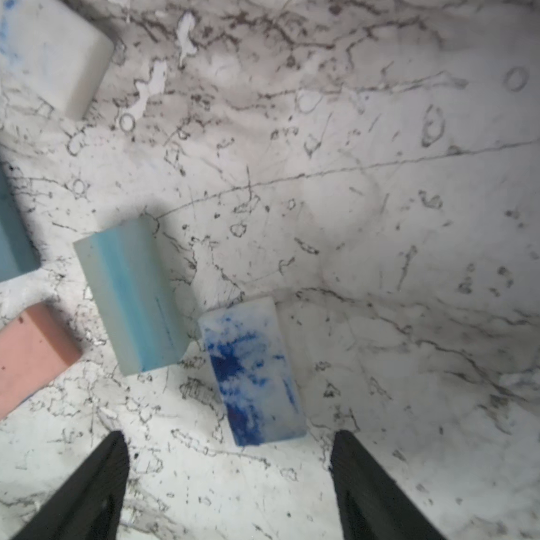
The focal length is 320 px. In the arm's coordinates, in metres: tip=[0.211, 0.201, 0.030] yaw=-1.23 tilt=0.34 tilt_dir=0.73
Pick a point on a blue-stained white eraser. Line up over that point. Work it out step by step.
Blue-stained white eraser: at (252, 371)
Where the gripper would land: (239, 426)
Offset right in the picture ≈ 0.004 m
Offset up in the picture ≈ 0.019 m
Picture right, in the arm's axes = (cos(yaw), sin(yaw)) = (cos(-1.23), sin(-1.23)) = (0.334, -0.942)
Picture up, in the arm's axes = (-sin(yaw), cos(yaw)) = (0.942, 0.334)
Move = offset right × picture right + offset up × picture up = 0.004 × (0.334, -0.942) + 0.019 × (0.942, 0.334) = (0.019, 0.003) m
New position = tip + move = (0.211, 0.201) + (0.019, 0.003) = (0.230, 0.204) m
Length of the move = √(0.019² + 0.003²) = 0.019 m
Lined up to begin with (within 0.02 m)? 0.019 < 0.02, so yes
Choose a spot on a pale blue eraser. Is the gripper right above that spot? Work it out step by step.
Pale blue eraser: at (132, 298)
Where the gripper would land: (239, 426)
Offset right in the picture ≈ -0.033 m
Offset up in the picture ≈ 0.041 m
Picture right, in the arm's axes = (cos(yaw), sin(yaw)) = (cos(-1.23), sin(-1.23)) = (0.334, -0.942)
Picture up, in the arm's axes = (-sin(yaw), cos(yaw)) = (0.942, 0.334)
Move = offset right × picture right + offset up × picture up = -0.033 × (0.334, -0.942) + 0.041 × (0.942, 0.334) = (0.028, 0.045) m
New position = tip + move = (0.211, 0.201) + (0.028, 0.045) = (0.239, 0.246) m
Length of the move = √(0.028² + 0.045²) = 0.053 m
Lined up (within 0.02 m)? 0.053 ≥ 0.02, so no
